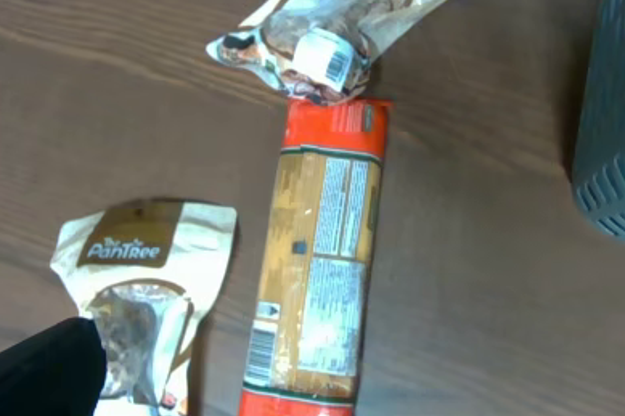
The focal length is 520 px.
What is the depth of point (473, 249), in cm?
42.0
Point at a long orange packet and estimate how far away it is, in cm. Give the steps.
Location: (304, 339)
Endpoints: (262, 270), (366, 285)
Size in the image = √((366 - 262)² + (285 - 270)²) = 105 px
Actual size ≈ 8.0 cm
Depth = focal length · actual size / size in the image = 520 · 8.0 / 105 = 39.6 cm
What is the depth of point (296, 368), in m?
0.37
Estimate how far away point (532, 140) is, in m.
0.44
